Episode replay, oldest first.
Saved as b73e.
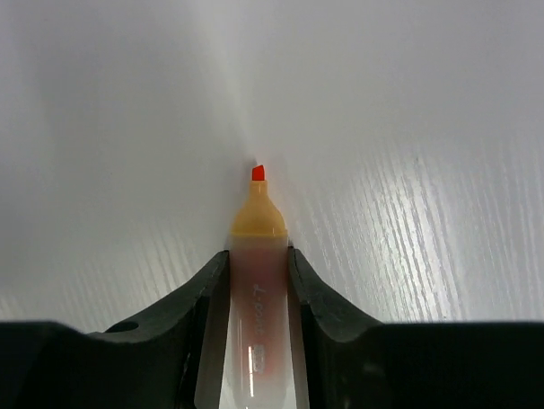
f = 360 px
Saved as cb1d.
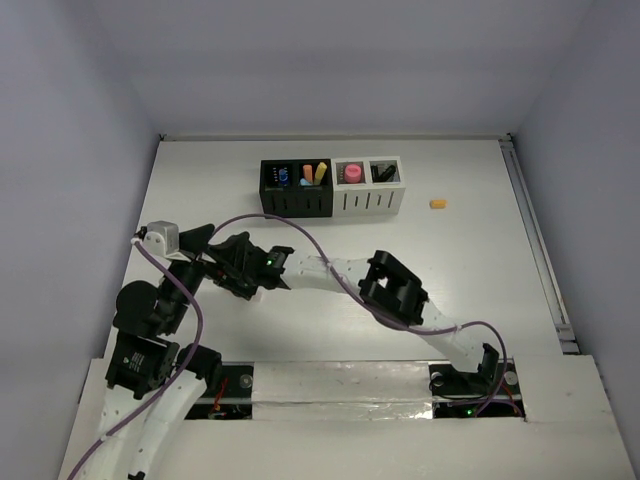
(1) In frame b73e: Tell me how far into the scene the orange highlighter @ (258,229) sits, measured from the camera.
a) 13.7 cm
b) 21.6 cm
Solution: a
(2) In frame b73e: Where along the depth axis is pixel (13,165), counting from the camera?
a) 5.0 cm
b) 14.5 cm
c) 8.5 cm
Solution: b
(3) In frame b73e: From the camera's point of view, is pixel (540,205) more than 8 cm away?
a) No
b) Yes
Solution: b
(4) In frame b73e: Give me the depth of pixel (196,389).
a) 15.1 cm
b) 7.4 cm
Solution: b
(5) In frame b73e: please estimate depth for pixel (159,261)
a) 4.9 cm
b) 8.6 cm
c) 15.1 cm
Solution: c
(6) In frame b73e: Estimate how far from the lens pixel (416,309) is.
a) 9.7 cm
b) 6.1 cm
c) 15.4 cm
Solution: c
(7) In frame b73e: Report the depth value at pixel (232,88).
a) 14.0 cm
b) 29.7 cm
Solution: a
